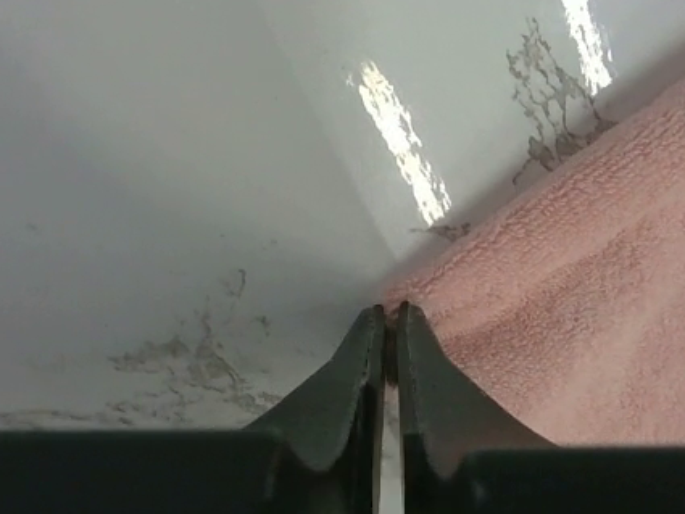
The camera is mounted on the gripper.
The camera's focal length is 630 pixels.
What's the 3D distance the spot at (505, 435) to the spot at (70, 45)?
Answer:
about 0.099m
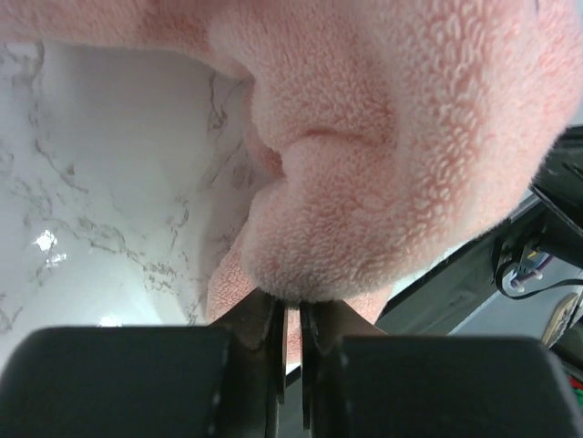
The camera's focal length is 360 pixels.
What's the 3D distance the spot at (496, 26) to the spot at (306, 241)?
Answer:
about 0.063m
